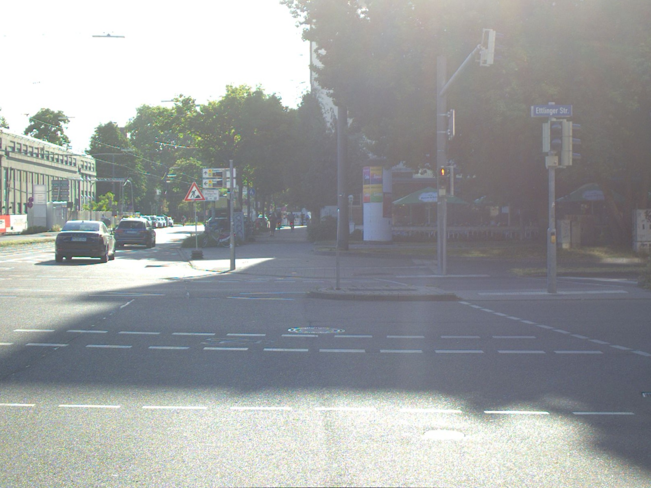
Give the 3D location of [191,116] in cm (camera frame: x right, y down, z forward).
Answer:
(-756, -714, 7879)

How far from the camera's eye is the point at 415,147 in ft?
150

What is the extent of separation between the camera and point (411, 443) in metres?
9.82

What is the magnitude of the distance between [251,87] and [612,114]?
1547 inches

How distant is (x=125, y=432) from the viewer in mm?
10202

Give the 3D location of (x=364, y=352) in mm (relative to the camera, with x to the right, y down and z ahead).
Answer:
(465, 1268, 16425)

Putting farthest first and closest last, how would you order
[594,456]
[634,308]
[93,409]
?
[634,308], [93,409], [594,456]

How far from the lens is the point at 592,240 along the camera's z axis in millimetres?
49743

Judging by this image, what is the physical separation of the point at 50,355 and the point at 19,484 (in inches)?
293

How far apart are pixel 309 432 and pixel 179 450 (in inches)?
47.0

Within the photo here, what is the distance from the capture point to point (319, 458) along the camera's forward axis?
921 cm

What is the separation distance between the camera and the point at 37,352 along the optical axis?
51.4 feet

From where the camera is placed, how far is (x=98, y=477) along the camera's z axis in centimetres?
840

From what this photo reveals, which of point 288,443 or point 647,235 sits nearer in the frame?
point 288,443

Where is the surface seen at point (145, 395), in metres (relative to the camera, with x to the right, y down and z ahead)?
(-1.60, 1.33, 12.38)

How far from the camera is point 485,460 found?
30.4 feet

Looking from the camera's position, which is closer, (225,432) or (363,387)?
(225,432)

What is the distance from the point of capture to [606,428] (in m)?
10.8

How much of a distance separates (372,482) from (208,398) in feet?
12.8

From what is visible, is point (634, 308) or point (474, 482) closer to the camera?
point (474, 482)

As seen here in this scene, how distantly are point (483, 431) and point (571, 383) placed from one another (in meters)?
3.41

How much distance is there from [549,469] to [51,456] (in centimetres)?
324

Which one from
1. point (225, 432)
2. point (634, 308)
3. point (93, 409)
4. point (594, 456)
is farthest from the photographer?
point (634, 308)
